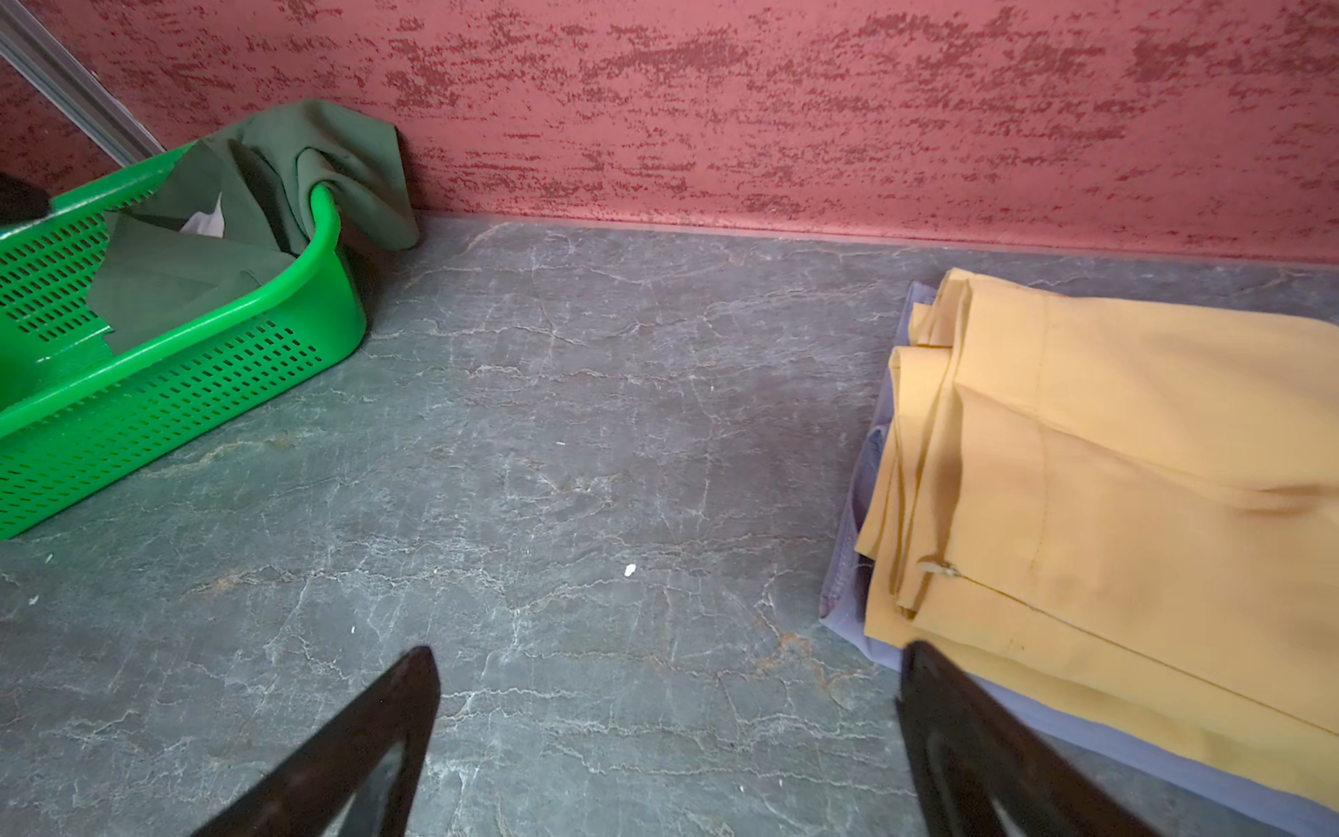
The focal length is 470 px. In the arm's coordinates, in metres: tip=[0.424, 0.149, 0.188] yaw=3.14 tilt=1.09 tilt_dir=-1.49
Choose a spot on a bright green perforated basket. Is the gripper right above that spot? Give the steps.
Bright green perforated basket: at (146, 396)
Spot straight below the gripper: (716, 732)
Error right in the image ~ -0.375 m
Error up in the image ~ 0.175 m
Image right, in the arm's axes = (cos(yaw), sin(yaw)) = (cos(3.14), sin(3.14)) = (-1.000, 0.002)
Image up, in the arm's axes = (-sin(yaw), cos(yaw)) = (-0.002, -1.000)
Move = error right * image right + error up * image up = -0.375 * (-1.000, 0.002) + 0.175 * (-0.002, -1.000) = (0.375, -0.176) m
Goal = tip + move = (0.424, 0.149) + (0.375, -0.176) = (0.799, -0.027) m
Length of the move = sqrt(0.375**2 + (-0.176)**2) = 0.414 m
Lined up (within 0.02 m)? 0.414 >= 0.02, so no
